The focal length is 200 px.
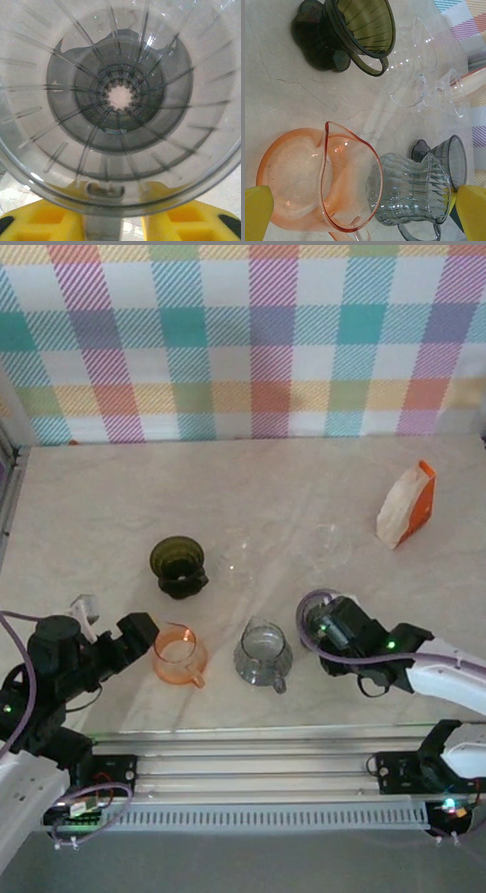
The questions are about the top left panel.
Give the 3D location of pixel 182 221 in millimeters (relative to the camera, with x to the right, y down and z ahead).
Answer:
(22, 36, 71)

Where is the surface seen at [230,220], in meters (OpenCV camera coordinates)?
(0.034, 0.031, 0.062)

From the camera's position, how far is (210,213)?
0.214 feet

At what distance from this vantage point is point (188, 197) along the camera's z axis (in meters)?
0.064

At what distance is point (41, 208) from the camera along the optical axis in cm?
6.9

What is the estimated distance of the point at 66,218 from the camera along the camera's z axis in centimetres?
6.2

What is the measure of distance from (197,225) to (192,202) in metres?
0.014

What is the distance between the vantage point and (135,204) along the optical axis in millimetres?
63

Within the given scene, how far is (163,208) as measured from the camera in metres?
0.062

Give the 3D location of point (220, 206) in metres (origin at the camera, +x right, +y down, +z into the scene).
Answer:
(0.070, 0.061, 0.141)

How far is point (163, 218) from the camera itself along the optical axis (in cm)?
6.2

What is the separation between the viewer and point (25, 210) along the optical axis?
66mm

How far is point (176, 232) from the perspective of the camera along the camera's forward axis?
5.6cm
